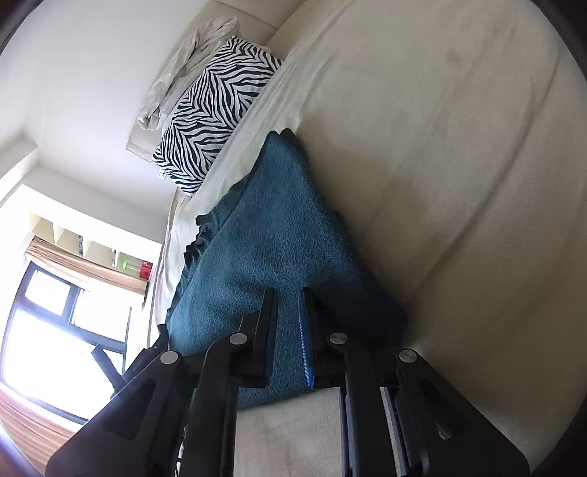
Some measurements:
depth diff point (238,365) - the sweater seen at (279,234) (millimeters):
-115
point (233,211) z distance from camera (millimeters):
277
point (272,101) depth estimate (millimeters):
379
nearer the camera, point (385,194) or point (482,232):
point (482,232)
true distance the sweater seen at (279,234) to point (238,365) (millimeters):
124
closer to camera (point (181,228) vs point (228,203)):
point (228,203)
